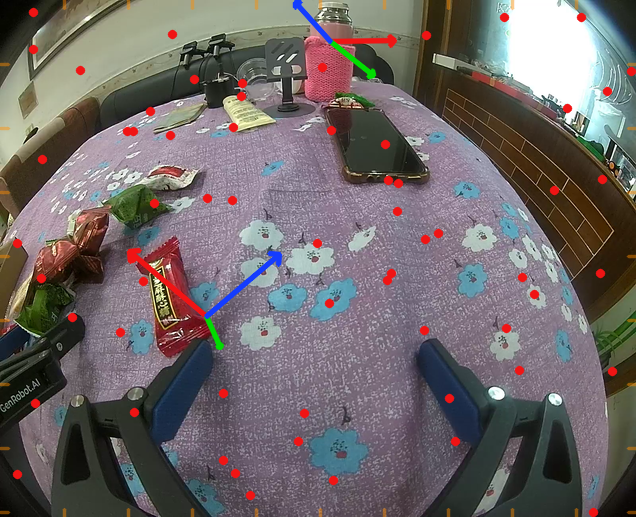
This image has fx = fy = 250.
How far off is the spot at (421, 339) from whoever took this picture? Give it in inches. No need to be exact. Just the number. 4
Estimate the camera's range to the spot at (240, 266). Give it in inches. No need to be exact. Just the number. 5
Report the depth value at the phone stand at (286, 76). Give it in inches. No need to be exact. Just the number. 10
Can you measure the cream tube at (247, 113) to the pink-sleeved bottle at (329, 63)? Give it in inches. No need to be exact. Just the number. 6
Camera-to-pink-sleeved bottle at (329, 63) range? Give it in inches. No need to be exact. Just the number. 10
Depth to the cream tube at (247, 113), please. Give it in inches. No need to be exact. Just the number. 11
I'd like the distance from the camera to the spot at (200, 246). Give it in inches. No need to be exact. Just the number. 6
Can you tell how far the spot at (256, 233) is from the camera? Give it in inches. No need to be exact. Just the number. 6
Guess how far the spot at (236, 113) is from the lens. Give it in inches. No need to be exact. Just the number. 11
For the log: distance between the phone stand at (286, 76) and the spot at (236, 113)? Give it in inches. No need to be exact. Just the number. 4
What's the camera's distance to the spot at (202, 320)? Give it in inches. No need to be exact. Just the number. 4
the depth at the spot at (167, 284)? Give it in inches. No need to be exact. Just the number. 5
